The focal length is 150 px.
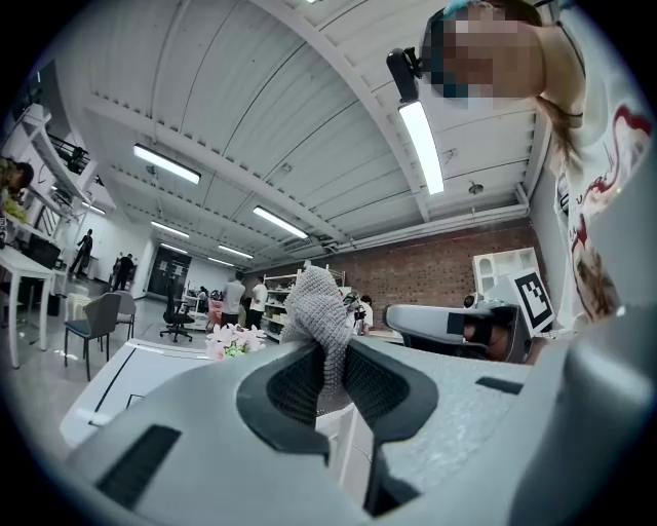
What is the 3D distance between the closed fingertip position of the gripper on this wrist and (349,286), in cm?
362.8

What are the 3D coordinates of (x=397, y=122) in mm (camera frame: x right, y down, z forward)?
(724, -1485, 1261)

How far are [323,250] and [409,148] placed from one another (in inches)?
119.67

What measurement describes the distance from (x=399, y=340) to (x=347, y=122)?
299.3cm

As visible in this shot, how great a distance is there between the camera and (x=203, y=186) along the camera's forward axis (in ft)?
7.90

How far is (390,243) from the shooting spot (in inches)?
128.30

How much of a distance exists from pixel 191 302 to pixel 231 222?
11.257ft

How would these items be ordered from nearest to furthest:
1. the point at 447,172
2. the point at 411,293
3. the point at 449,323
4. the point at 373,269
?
1. the point at 449,323
2. the point at 447,172
3. the point at 411,293
4. the point at 373,269

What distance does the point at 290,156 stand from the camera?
6.167 feet

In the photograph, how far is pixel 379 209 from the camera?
2.78 m

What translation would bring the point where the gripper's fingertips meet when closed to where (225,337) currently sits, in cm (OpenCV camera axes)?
(-31.2, 16.9, 26.3)

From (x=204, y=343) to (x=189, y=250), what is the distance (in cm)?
394.3

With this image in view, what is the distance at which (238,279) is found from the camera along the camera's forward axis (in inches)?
116.85

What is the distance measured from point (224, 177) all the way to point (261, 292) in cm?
248.3

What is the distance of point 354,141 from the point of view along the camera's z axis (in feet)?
5.23

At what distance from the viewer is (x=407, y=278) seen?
2.84 m

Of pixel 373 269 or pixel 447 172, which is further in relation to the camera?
pixel 373 269

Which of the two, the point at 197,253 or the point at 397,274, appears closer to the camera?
the point at 397,274

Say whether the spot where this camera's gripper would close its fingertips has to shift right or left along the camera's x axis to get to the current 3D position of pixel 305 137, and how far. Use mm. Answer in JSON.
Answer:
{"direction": "left", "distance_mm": 311}

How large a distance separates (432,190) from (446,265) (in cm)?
145.2

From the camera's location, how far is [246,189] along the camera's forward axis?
8.386ft

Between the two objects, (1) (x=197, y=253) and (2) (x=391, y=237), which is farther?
(1) (x=197, y=253)

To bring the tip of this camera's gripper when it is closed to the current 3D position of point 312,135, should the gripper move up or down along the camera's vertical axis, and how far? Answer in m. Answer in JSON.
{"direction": "up", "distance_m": 1.566}

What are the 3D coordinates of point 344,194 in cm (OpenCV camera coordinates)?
(24.2, -113.7, 253.8)

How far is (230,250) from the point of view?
15.136 ft

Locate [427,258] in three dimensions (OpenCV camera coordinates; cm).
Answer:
(185.1, -4.7, 267.9)

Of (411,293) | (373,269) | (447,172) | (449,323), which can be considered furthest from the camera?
(373,269)
